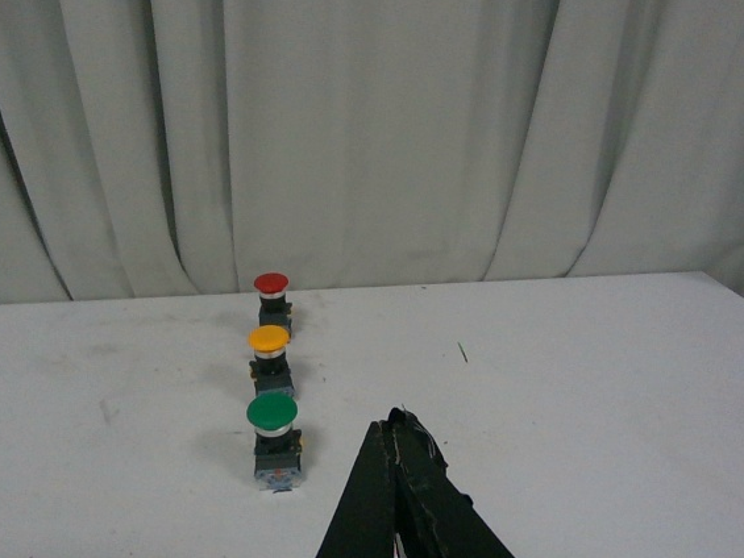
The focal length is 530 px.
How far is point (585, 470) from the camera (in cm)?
43.0
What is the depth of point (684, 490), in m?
0.409
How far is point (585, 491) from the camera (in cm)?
41.1
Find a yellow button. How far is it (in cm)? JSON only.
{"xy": [267, 340], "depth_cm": 47.3}
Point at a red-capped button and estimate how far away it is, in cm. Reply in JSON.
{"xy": [271, 282], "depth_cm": 57.4}
